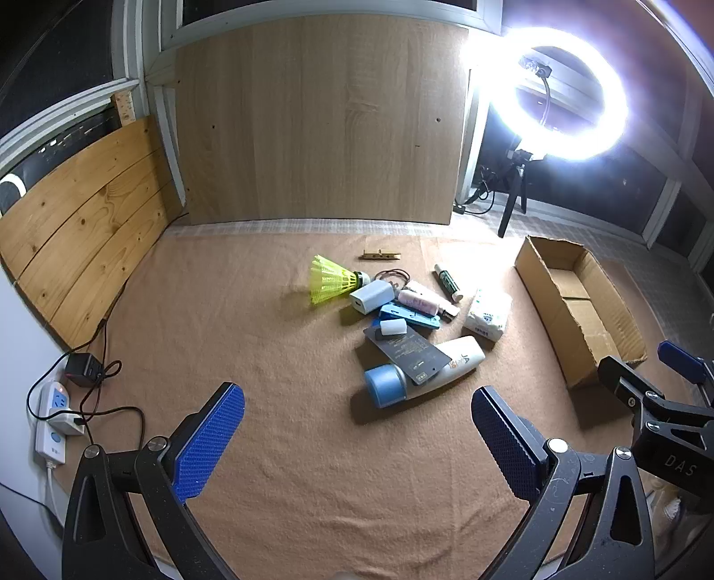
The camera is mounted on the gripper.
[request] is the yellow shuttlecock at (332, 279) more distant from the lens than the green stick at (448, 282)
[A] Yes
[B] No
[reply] [B] No
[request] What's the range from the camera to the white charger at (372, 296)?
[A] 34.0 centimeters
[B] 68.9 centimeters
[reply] [A] 34.0 centimeters
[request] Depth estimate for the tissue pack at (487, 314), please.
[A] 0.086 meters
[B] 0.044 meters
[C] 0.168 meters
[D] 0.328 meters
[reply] [D] 0.328 meters
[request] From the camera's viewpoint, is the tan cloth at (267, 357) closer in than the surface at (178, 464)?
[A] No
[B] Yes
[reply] [A] No
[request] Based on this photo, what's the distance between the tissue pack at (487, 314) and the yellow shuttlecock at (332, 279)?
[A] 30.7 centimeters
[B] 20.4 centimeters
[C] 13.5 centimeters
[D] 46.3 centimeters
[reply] [B] 20.4 centimeters
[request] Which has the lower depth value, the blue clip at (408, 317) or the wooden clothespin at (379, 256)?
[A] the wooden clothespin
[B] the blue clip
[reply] [B] the blue clip
